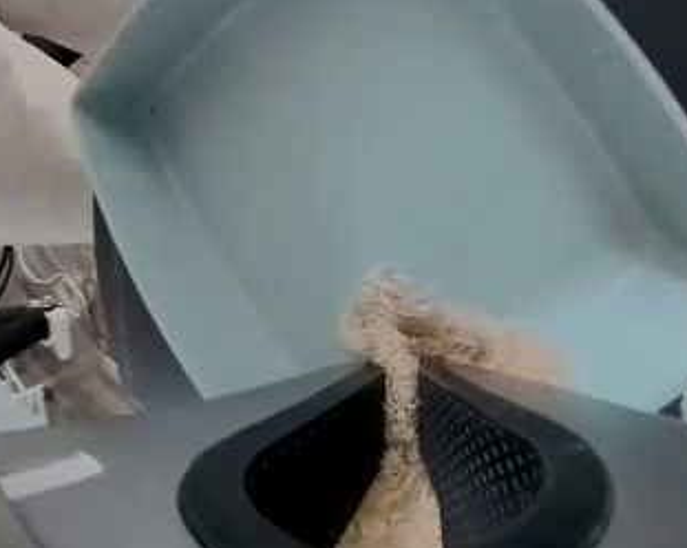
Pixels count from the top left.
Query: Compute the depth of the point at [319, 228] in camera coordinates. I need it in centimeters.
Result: 12.4
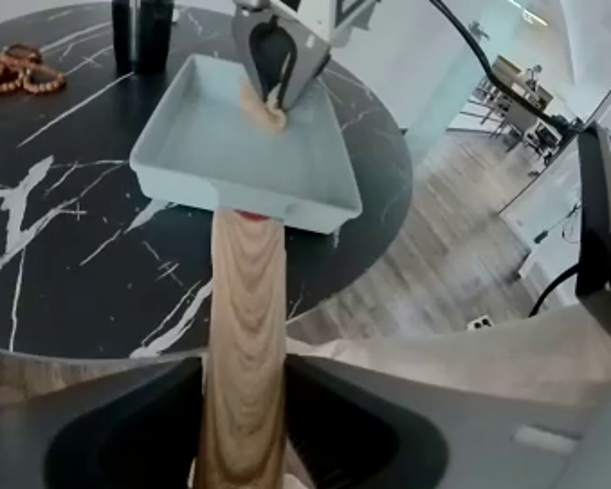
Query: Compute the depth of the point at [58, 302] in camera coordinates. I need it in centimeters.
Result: 11.1
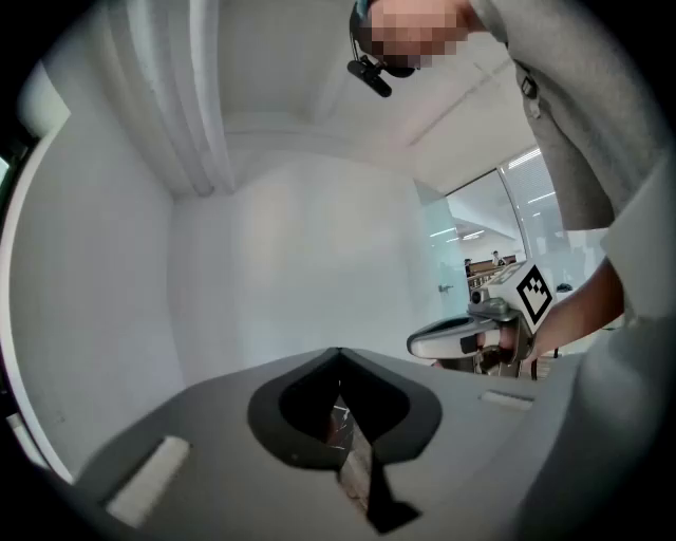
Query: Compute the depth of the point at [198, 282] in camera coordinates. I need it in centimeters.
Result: 87.8
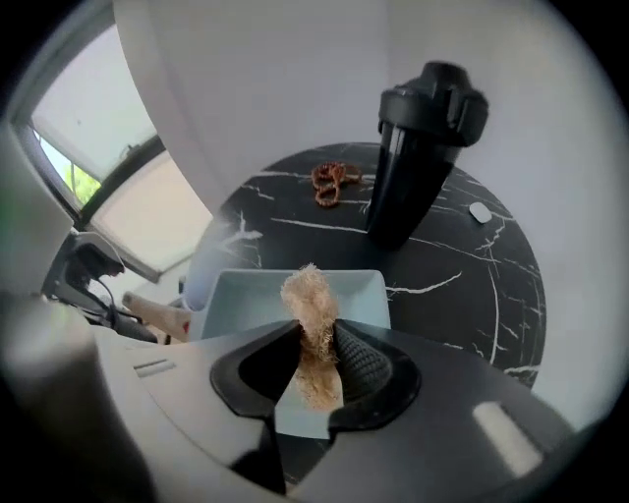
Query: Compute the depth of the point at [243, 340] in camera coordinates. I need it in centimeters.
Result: 6.6
